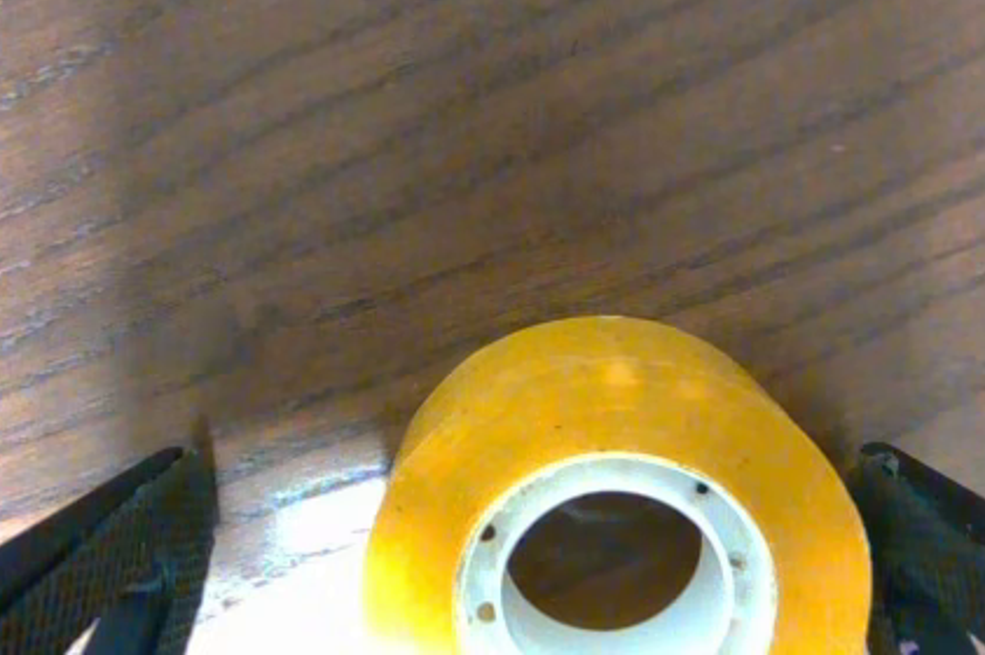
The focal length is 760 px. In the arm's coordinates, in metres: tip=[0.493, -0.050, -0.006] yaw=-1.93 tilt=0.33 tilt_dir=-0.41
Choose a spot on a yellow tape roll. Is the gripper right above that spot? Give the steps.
Yellow tape roll: at (602, 405)
Going straight down, the gripper lands at: (517, 509)
Offset right in the image ≈ 0.008 m
Offset up in the image ≈ 0.019 m
Image right, in the arm's axes = (cos(yaw), sin(yaw)) = (cos(-1.93), sin(-1.93)) = (-0.352, -0.936)
Image up, in the arm's axes = (-sin(yaw), cos(yaw)) = (0.936, -0.352)
Move = offset right × image right + offset up × image up = 0.008 × (-0.352, -0.936) + 0.019 × (0.936, -0.352) = (0.015, -0.014) m
New position = tip + move = (0.493, -0.050) + (0.015, -0.014) = (0.508, -0.064) m
Length of the move = √(0.015² + (-0.014)²) = 0.021 m
Lined up (within 0.02 m)? 0.021 ≥ 0.02, so no
